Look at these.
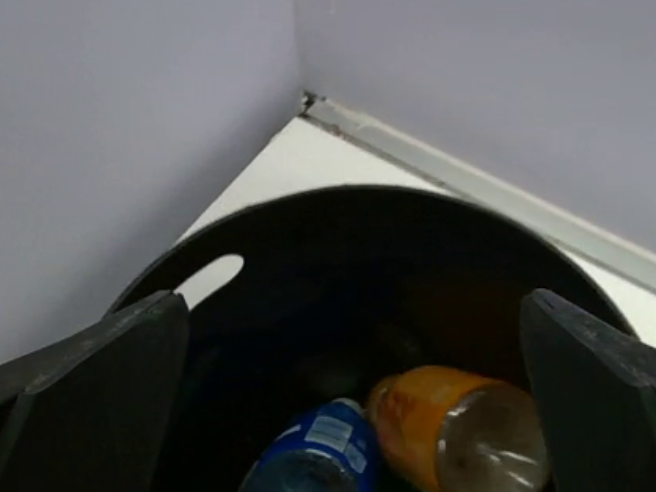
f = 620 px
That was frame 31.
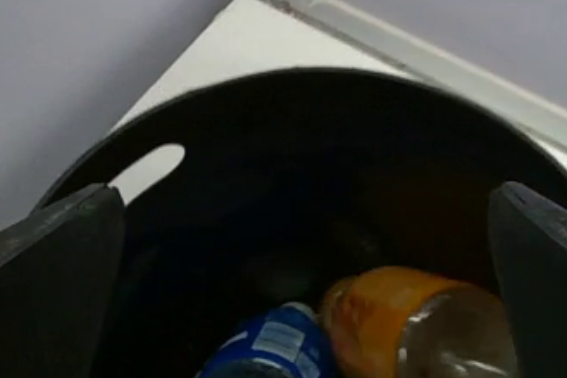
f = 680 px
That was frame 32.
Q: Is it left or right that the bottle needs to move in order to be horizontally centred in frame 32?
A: left
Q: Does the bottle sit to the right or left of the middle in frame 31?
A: right
